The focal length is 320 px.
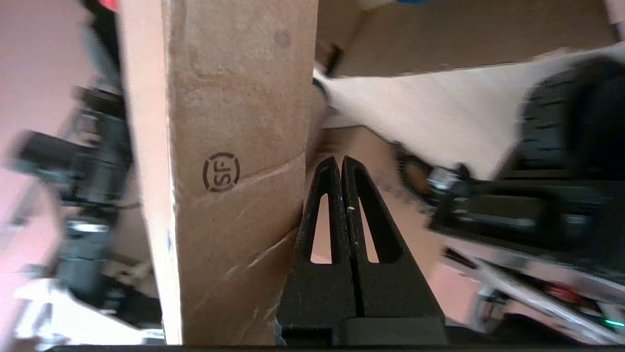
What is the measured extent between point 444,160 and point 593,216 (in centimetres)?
69.6

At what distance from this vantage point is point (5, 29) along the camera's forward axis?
1.027 metres

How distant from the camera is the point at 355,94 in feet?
2.732

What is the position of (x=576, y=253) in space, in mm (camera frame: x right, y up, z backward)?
(210, -61, -249)

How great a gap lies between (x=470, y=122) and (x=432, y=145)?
0.234m

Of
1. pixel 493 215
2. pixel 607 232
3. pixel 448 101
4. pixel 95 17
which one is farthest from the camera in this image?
pixel 95 17

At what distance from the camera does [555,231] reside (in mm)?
269

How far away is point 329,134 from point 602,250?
92.7 centimetres

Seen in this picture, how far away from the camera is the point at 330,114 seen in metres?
1.078

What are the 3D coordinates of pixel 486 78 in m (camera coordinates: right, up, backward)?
(0.273, 0.156, -0.495)

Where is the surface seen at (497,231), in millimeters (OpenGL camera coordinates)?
(186, -56, -317)

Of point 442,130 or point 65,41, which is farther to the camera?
point 65,41

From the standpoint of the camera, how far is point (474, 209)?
1.146 feet

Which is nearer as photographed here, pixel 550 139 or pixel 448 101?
pixel 550 139

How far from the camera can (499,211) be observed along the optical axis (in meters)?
0.316

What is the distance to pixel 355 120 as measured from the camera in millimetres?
1007

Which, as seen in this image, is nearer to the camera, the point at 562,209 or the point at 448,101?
the point at 562,209

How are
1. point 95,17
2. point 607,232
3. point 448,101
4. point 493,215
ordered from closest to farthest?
point 607,232, point 493,215, point 448,101, point 95,17

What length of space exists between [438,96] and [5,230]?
4.470 ft

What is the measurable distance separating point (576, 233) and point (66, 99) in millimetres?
1393

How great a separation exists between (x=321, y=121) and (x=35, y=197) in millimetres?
995

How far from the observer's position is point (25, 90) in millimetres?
1043

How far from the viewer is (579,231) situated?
0.255 m
